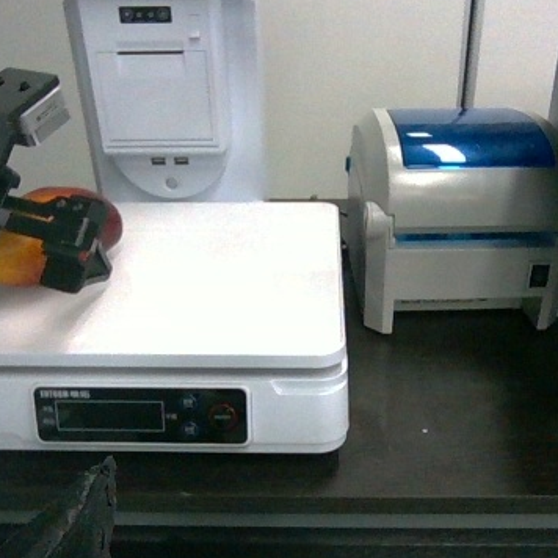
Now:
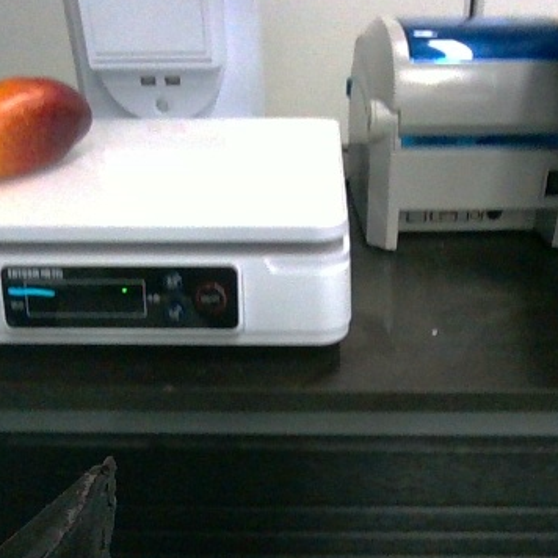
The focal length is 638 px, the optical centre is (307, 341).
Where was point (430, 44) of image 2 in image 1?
[422, 147]
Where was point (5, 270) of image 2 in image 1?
[38, 390]
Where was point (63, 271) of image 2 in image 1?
[90, 392]
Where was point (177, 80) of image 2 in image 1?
[186, 161]
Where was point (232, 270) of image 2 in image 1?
[242, 391]
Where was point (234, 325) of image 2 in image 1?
[243, 440]
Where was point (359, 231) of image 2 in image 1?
[357, 309]
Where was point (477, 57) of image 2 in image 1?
[466, 161]
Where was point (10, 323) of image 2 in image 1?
[42, 436]
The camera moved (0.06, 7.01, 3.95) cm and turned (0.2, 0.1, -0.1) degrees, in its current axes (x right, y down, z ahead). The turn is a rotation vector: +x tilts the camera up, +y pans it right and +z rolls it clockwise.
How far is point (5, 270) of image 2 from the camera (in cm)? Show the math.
Match in image 1: (38, 390)
Lens distortion: small
Without the rotation = (38, 390) rotated by (-0.2, -0.1, 0.1) degrees = (37, 392)
Shift in y = 392 - 270 = 122 px
Pixels from centre = 392 - 341 = 51 px
Depth = (focal length * move down - pixels from centre * move ahead) / shift = (638 * 7.01 - 51 * 3.95) / 122 = (4472.38 - 201.45) / 122 = 4270.93 / 122 = 35.0 cm
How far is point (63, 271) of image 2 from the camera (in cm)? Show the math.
Match in image 1: (90, 392)
Lens distortion: small
Without the rotation = (90, 392) rotated by (-0.2, -0.1, 0.1) degrees = (89, 394)
Shift in y = 394 - 271 = 123 px
Pixels from centre = 394 - 341 = 53 px
Depth = (focal length * move down - pixels from centre * move ahead) / shift = (638 * 7.01 - 53 * 3.95) / 123 = (4472.38 - 209.35) / 123 = 4263.03 / 123 = 34.7 cm
